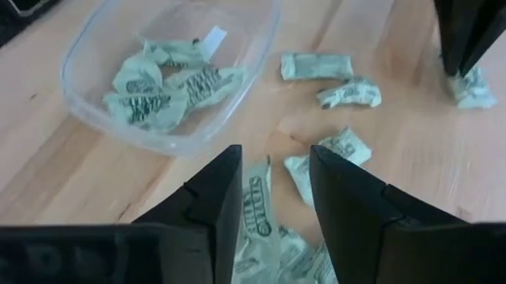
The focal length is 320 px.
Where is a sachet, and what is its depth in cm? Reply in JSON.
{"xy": [474, 89], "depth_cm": 25.0}
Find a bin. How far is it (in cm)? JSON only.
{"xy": [80, 51], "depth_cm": 21.8}
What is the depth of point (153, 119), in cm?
18.4
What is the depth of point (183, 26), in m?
0.242
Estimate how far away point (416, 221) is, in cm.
5.7
